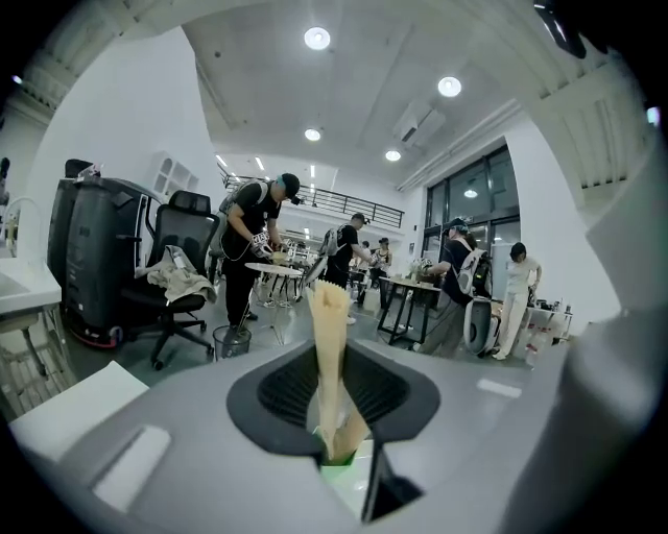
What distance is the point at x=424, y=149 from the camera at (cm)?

440.5 centimeters

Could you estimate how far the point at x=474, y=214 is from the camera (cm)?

322.7 centimeters

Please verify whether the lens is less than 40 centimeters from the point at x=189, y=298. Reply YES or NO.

NO

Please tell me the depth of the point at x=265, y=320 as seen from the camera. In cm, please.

170.8 centimeters

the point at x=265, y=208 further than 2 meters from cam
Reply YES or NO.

NO

